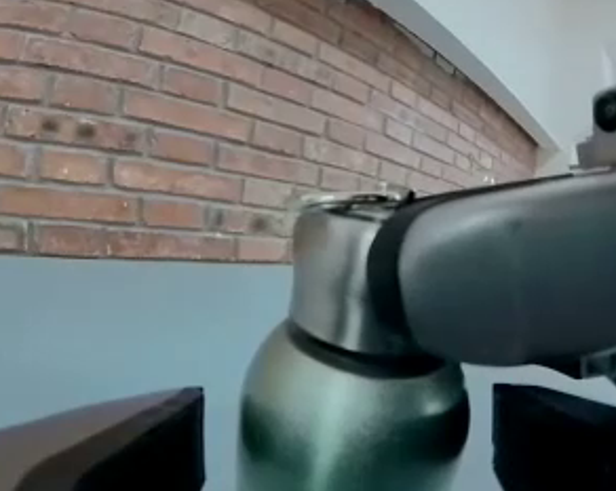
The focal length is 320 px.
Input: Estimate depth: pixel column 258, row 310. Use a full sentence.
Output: From the viewpoint of this photo, pixel column 258, row 310 is 41.0 cm away.
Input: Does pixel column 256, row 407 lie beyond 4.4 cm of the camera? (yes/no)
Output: yes
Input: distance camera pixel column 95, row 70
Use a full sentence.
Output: In this image, the depth of pixel column 95, row 70 is roughly 44.5 cm.
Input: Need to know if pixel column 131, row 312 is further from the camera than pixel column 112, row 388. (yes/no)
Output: yes
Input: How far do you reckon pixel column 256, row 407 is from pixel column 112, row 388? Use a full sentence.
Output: As the crow flies, pixel column 256, row 407 to pixel column 112, row 388 is 18.5 cm.
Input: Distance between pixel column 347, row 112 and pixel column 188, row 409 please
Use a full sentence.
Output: The distance of pixel column 347, row 112 from pixel column 188, row 409 is about 74.6 cm.
